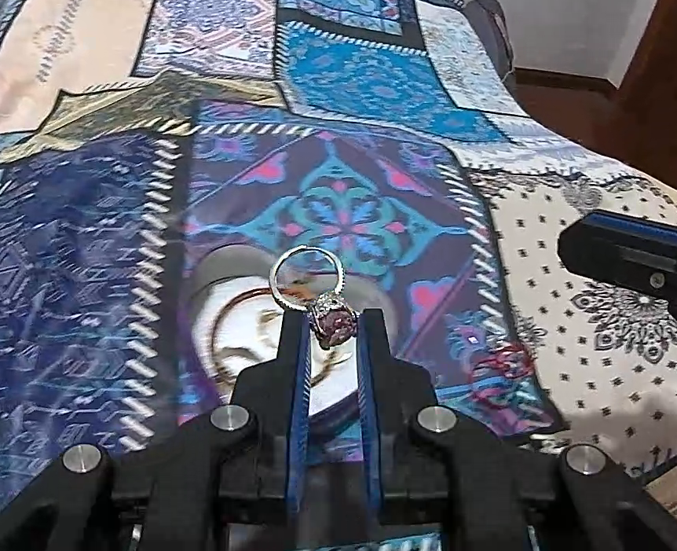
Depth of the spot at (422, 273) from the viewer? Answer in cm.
Approximately 28.6 centimetres
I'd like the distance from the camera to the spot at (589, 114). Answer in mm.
Approximately 1849 millimetres
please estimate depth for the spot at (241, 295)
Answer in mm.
Approximately 229 millimetres
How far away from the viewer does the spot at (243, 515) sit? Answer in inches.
Approximately 2.8 inches
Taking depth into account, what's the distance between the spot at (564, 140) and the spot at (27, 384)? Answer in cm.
Approximately 57.3 centimetres
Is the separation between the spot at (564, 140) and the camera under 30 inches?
Yes
